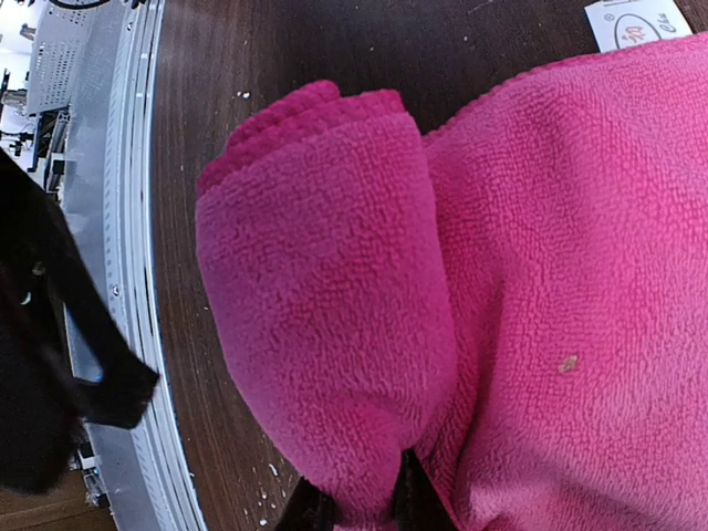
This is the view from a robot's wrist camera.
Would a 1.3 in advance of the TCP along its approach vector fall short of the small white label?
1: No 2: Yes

1

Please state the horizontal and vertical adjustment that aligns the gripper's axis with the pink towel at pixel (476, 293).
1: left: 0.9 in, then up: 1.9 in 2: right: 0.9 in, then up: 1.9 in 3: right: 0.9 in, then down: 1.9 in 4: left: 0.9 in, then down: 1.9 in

2

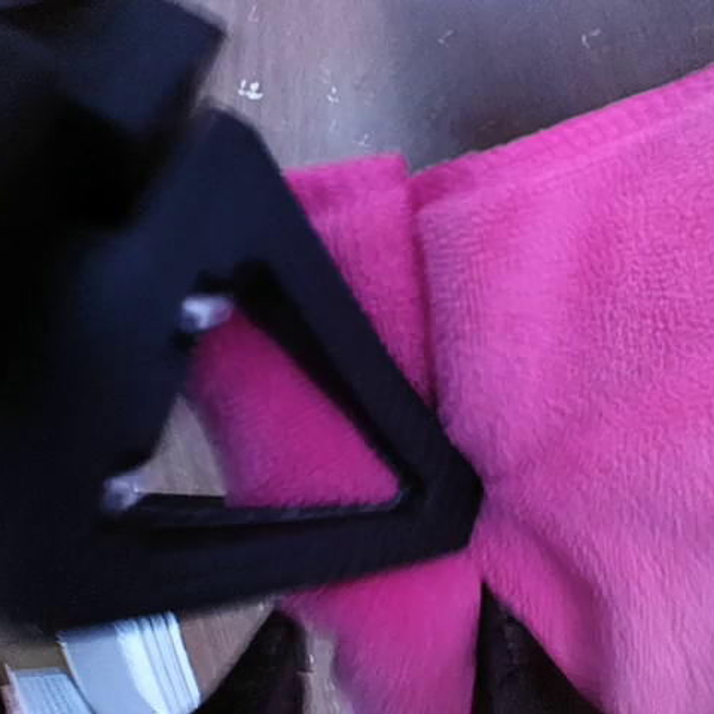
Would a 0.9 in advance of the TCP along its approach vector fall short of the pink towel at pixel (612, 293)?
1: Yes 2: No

2

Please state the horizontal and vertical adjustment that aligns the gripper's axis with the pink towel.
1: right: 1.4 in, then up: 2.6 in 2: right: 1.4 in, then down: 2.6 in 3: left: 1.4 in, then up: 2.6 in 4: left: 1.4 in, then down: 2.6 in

1

